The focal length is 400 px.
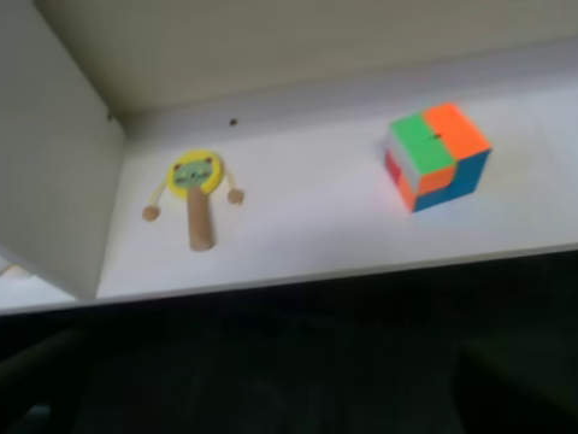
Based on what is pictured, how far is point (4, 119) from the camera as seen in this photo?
0.23m

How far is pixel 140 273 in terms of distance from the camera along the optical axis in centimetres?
31.0

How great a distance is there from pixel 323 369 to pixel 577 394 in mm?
192

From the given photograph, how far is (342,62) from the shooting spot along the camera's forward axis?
380 mm

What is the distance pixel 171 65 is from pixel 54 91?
0.362ft

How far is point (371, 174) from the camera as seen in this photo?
331 mm

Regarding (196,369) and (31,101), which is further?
(196,369)

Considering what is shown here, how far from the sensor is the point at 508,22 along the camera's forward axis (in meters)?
0.36

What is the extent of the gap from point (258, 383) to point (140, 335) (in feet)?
0.41

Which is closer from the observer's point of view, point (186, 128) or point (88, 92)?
point (88, 92)

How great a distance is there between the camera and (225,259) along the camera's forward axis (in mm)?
307

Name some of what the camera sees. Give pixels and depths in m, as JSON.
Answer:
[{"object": "cube", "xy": [436, 154], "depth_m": 0.272}]

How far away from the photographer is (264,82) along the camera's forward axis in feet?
1.28

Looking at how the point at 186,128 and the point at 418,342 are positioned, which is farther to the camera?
the point at 186,128

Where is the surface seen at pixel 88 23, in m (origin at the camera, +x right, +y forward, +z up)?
(-0.165, 0.318, 0.159)

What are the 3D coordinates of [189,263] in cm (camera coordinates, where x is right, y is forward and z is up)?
(-7.9, 30.9, -3.7)

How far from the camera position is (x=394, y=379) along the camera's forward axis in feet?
1.06
